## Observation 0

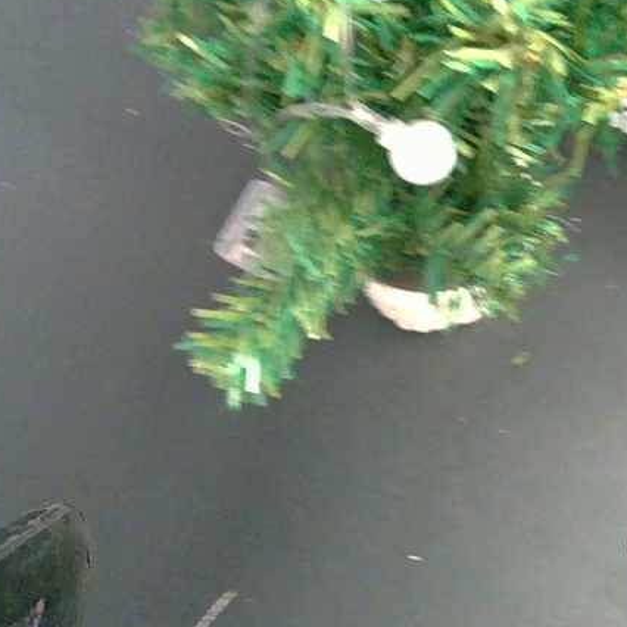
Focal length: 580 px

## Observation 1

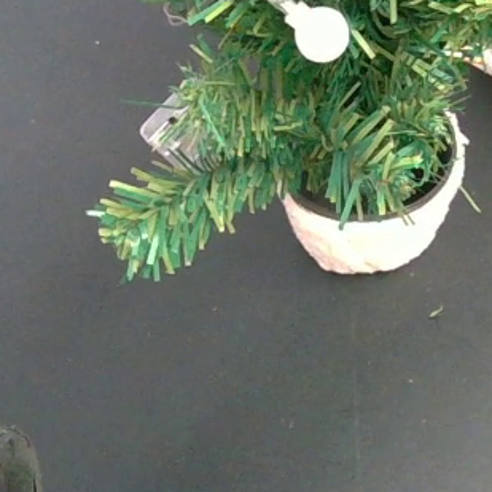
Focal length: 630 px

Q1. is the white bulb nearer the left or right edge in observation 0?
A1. right

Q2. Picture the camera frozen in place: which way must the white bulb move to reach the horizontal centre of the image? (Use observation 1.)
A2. left

